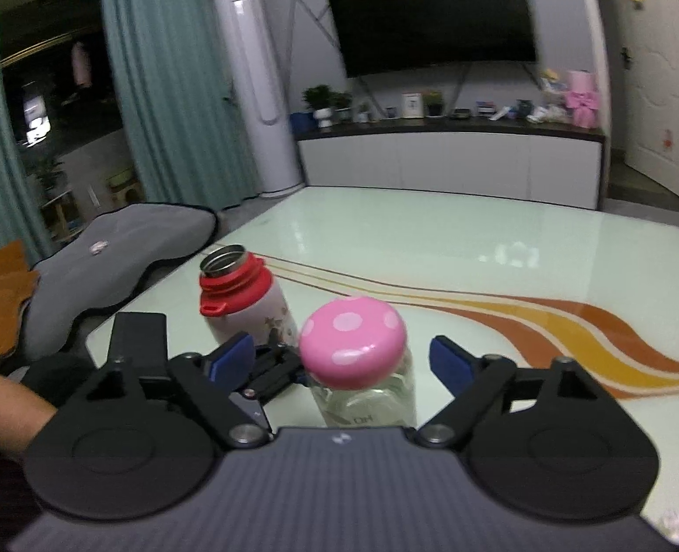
**Compared with the grey padded chair at column 107, row 253, is the cap at column 352, row 341 closer to the camera?**
Yes

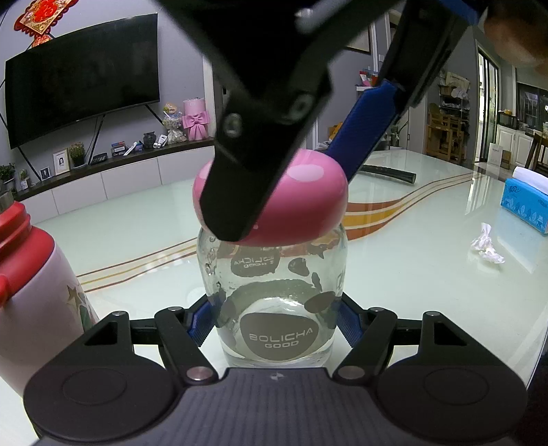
**Compared with the surface at column 351, row 319, is the crumpled tissue at column 487, row 246 closer to the camera?**
No

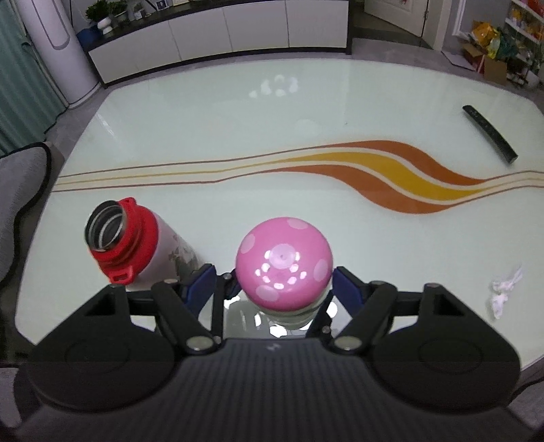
**Compared with the surface at column 412, row 221, is the glossy white table at column 238, row 119 closer to the camera?**
No

